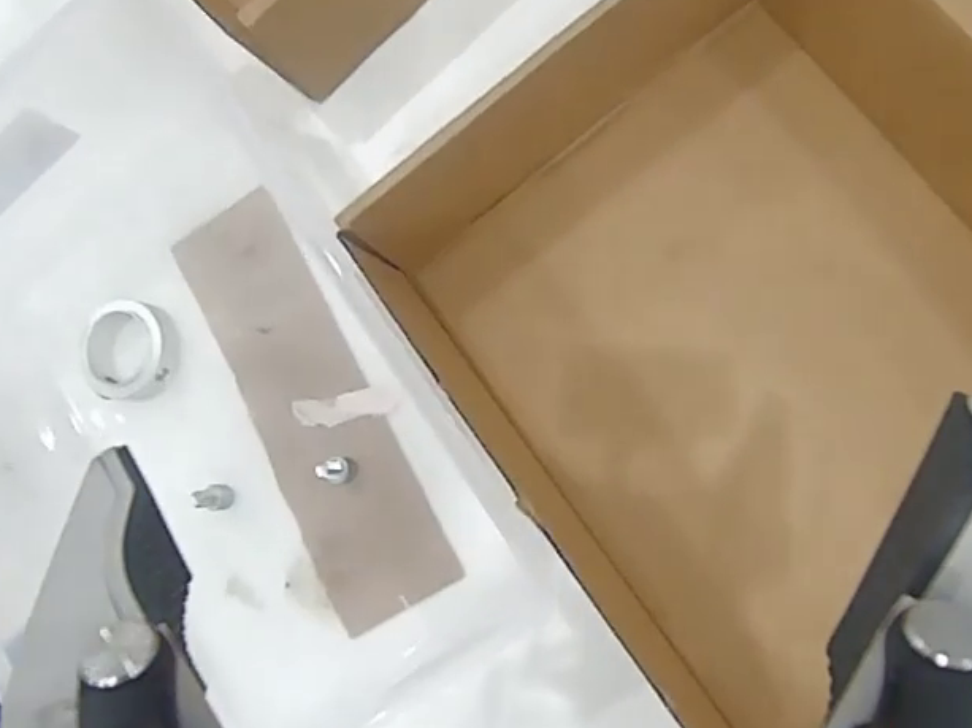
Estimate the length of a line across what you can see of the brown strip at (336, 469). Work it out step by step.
Real size ≈ 21.3 cm
Opposite edges: (209, 220), (406, 606)
Size in the image = √((406 - 209)² + (606 - 220)²) = 433 px
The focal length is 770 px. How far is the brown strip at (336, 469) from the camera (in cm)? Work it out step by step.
Distance = focal length · real size / size in the image = 770 · 21.3 / 433 = 37.9 cm
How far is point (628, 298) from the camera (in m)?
0.334
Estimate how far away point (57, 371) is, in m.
0.385
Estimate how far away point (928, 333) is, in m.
0.312
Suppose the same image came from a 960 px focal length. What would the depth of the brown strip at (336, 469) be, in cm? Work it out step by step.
Distance = focal length · real size / size in the image = 960 · 21.3 / 433 = 47.2 cm
